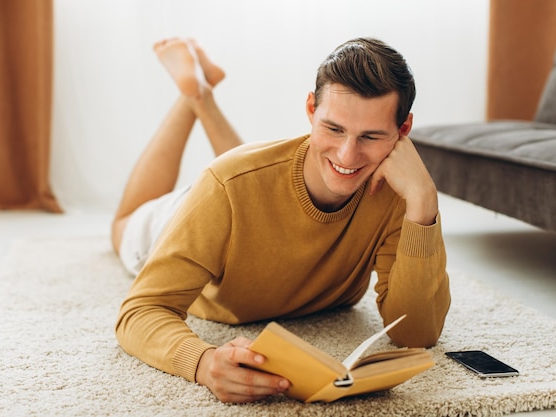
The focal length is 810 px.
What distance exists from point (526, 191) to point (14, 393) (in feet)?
4.98

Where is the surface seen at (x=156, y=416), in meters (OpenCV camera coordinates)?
(-0.21, 0.35, 1.38)

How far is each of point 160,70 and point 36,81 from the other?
21.2 inches

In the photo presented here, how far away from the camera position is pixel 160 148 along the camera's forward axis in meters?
2.56

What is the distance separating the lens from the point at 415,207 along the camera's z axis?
62.6 inches

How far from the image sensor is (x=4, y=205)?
11.7ft

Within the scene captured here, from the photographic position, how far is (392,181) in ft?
5.23

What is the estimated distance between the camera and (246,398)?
1393 mm

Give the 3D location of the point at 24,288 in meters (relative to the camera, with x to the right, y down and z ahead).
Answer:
(-0.70, 0.22, 2.25)

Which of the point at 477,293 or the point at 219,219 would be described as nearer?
the point at 219,219

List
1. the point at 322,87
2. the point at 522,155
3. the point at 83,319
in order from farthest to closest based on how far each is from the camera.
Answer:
the point at 522,155, the point at 83,319, the point at 322,87

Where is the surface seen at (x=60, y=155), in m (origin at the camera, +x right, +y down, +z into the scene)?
(-0.98, -0.24, 3.64)

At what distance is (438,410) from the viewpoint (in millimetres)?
1424

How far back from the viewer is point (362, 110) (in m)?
1.46

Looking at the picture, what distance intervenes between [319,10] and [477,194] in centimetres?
144

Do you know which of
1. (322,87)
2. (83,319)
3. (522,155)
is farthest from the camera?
(522,155)

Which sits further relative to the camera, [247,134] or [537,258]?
[247,134]

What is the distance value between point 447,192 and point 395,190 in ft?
4.10

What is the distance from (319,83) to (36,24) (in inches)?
87.5

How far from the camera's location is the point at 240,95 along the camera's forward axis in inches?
147

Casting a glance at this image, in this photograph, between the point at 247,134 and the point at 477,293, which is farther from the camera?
the point at 247,134

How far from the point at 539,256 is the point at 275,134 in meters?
1.48

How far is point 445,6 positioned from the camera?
3793mm
